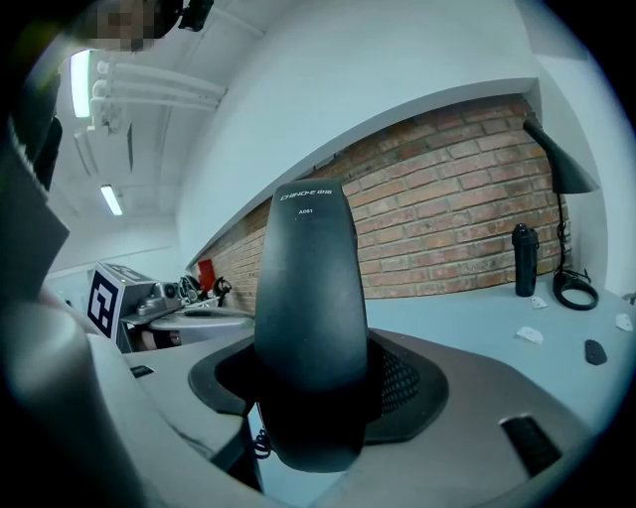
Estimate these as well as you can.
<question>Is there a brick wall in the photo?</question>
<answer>Yes, there is a brick wall in the background.</answer>
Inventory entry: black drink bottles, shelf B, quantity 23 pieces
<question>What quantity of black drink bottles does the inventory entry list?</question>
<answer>23 pieces</answer>
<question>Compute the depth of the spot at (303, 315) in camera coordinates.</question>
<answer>approximately 70 millimeters</answer>
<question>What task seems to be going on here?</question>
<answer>Possibly clearing small scraps off a table</answer>
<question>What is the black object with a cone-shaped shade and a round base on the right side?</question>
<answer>A desk lamp</answer>
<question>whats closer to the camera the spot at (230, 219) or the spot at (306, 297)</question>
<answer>the spot at (306, 297)</answer>
